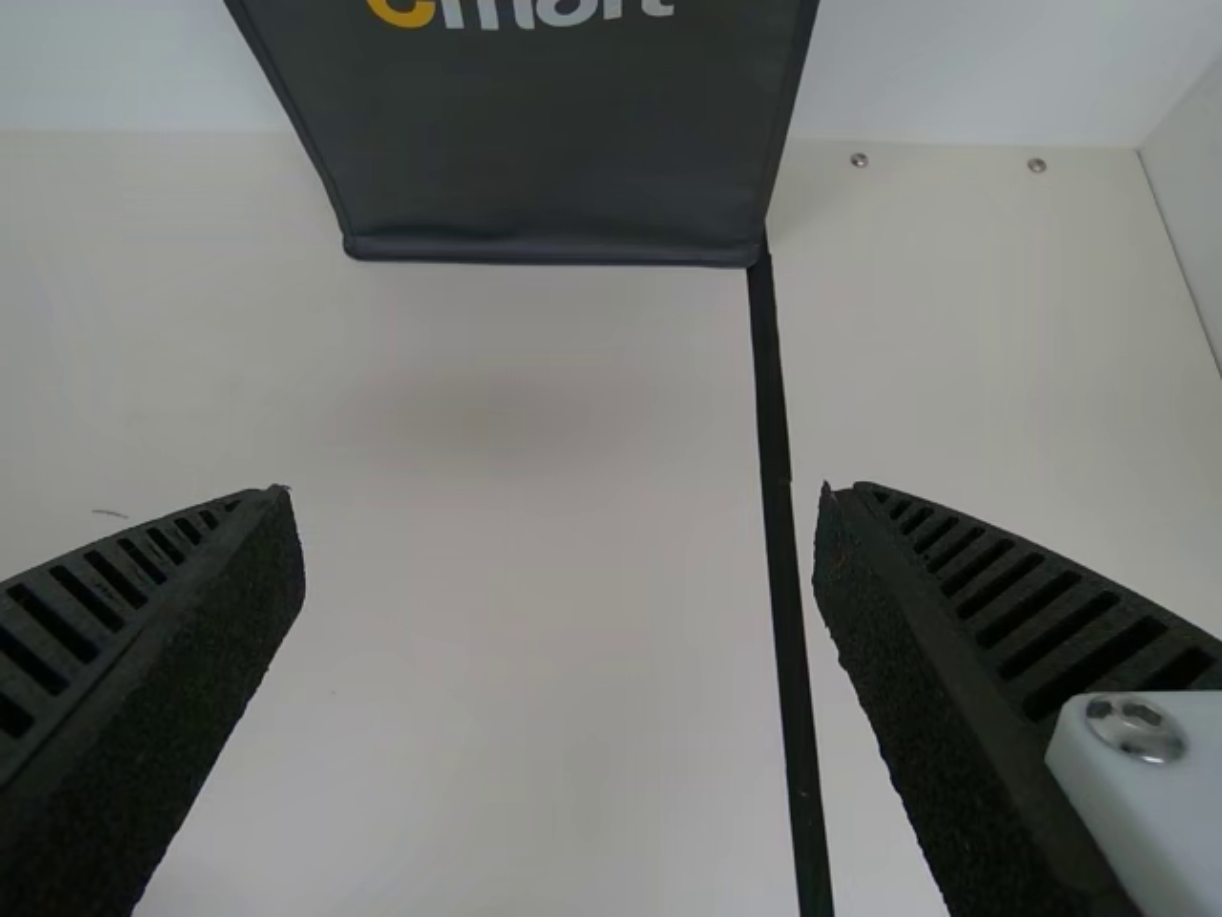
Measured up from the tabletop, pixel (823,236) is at 0.00 m.
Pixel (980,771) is 0.36 m above the tabletop.
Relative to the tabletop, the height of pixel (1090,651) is 0.36 m.
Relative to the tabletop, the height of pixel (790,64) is 0.16 m.
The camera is 0.43 m above the tabletop.
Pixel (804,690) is 0.00 m above the tabletop.
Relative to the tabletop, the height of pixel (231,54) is 0.07 m.
